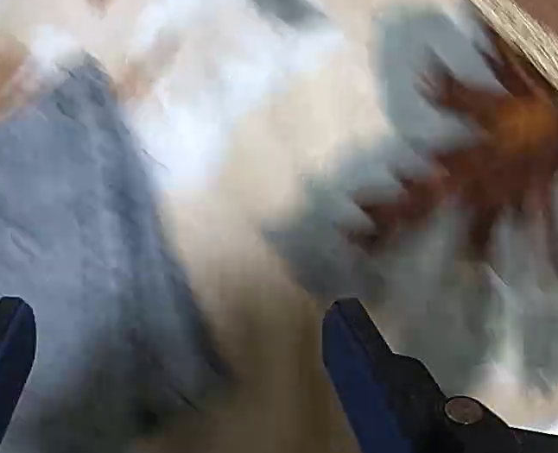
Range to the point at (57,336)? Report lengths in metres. I'd say 0.193 metres.
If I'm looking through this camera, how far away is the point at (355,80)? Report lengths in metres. Depth: 0.190 metres.
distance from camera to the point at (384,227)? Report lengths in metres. About 0.173 metres.
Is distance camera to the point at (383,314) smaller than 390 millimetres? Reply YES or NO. YES
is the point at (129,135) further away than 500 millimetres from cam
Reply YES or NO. NO
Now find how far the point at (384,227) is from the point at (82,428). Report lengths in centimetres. Around 13.3 centimetres, point to point.
